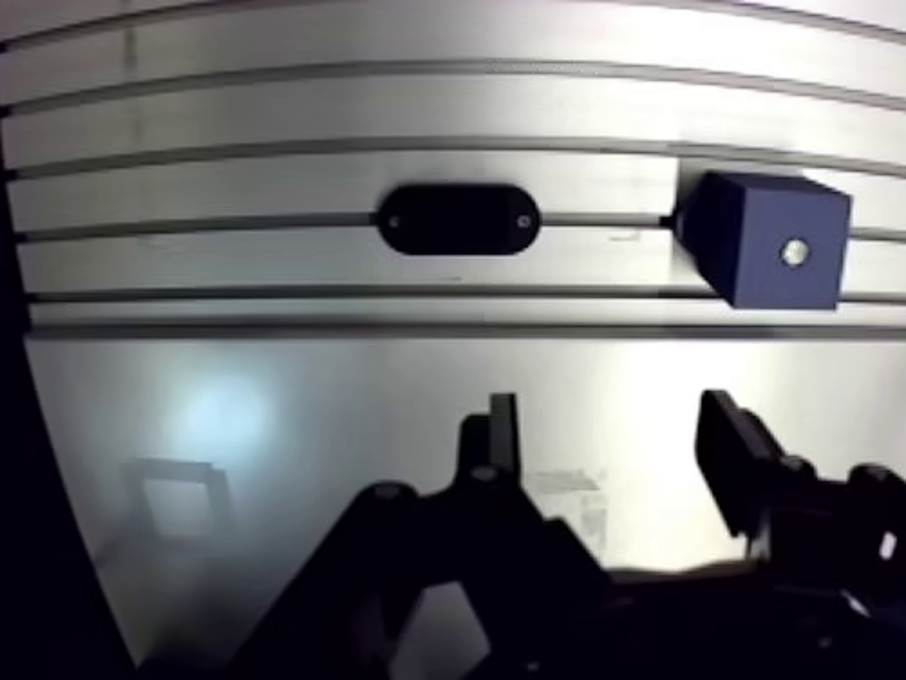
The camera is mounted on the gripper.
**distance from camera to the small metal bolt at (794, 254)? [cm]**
38.9

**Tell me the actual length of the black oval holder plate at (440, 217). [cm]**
10.4

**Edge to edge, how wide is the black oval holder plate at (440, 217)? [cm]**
4.4

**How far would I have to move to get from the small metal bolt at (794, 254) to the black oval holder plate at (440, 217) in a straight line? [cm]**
22.2

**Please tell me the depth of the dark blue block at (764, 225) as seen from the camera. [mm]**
381

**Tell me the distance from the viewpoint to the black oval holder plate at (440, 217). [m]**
0.434

